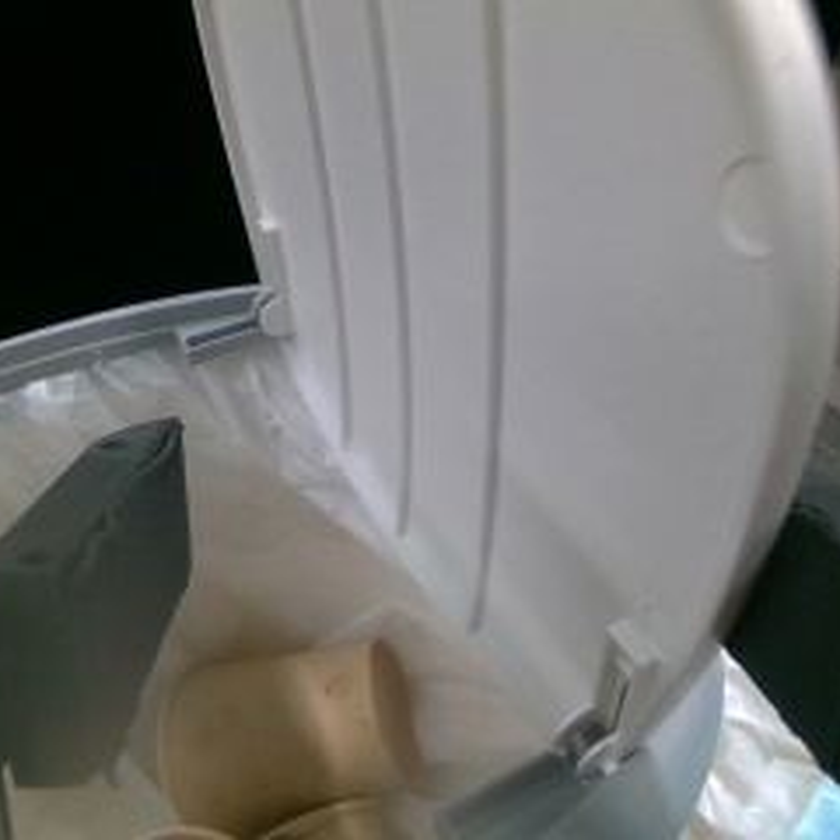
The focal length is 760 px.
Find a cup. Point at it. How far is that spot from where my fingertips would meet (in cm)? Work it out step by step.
Where the fingertips would meet: pixel (426, 463), depth ≈ 11.2 cm
Cup: pixel (288, 726), depth ≈ 27.7 cm
Forward = object depth - fingertip depth = 27.7 - 11.2 = 16.5 cm
Right of the fingertips ≈ -3.7 cm
Down from the fingertips ≈ 10.5 cm
Distance = sqrt(forward^2 + right^2 + down^2) = sqrt(16.5^2 + (-3.7)^2 + 10.5^2) = 19.9 cm
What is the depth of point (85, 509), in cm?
8.0
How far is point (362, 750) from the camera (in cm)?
27.0
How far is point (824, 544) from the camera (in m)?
0.073
